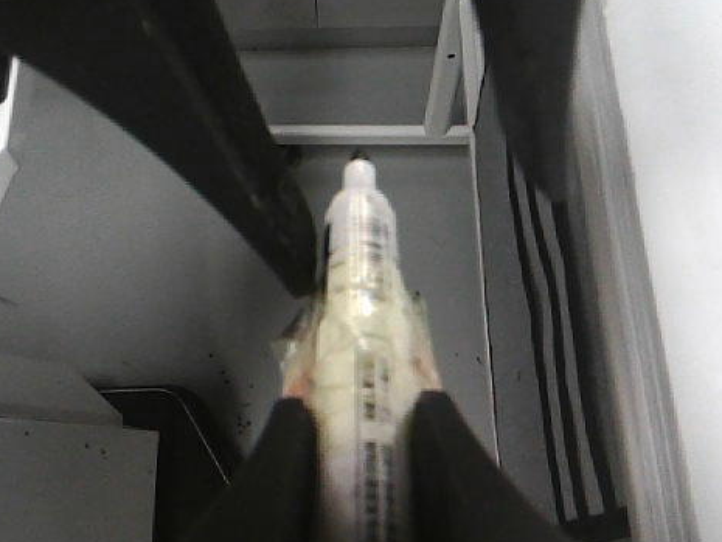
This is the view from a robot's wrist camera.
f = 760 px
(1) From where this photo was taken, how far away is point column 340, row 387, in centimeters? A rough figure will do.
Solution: 11cm
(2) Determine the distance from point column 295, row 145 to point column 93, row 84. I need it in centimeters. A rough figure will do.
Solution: 115cm
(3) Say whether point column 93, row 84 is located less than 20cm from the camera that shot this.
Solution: yes
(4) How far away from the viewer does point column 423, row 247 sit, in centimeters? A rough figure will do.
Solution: 116cm
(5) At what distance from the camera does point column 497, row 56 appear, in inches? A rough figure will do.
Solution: 5in
